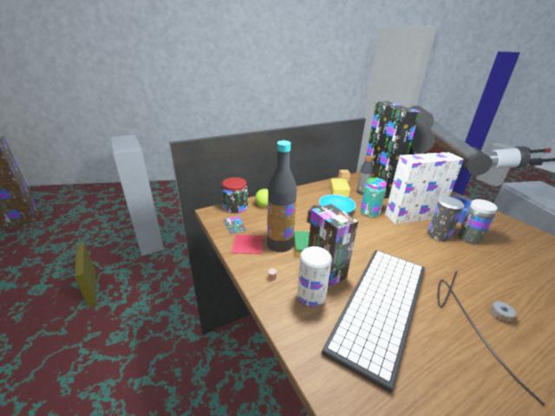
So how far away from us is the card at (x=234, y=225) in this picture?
35.7in
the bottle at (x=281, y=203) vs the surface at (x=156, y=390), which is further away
the surface at (x=156, y=390)
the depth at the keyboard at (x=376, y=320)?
23.5in
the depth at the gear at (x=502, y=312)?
24.2in
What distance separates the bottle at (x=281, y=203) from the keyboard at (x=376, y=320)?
13.3in
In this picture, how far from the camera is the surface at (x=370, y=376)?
19.6in
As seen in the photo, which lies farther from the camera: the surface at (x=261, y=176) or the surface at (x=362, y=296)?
the surface at (x=261, y=176)
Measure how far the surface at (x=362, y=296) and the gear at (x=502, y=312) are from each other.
11.6in
